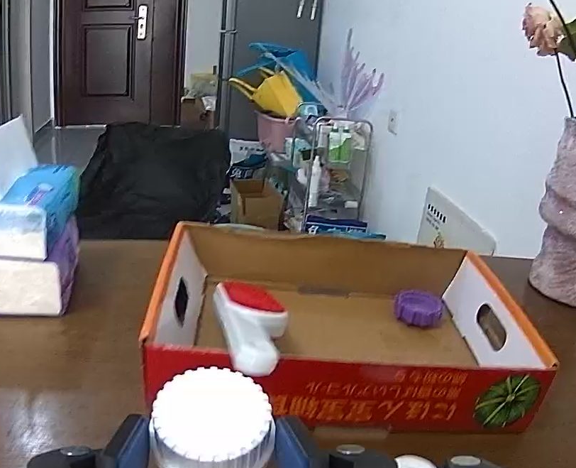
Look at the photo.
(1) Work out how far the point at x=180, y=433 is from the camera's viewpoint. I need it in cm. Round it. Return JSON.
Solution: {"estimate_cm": 13}
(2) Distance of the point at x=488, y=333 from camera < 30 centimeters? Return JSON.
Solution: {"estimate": false}
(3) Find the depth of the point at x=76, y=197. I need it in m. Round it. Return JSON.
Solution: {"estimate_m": 0.55}
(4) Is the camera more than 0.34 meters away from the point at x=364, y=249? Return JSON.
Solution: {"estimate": true}
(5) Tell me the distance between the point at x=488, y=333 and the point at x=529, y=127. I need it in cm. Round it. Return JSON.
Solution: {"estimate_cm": 85}
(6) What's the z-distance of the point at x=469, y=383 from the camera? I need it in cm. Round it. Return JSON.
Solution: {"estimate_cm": 38}
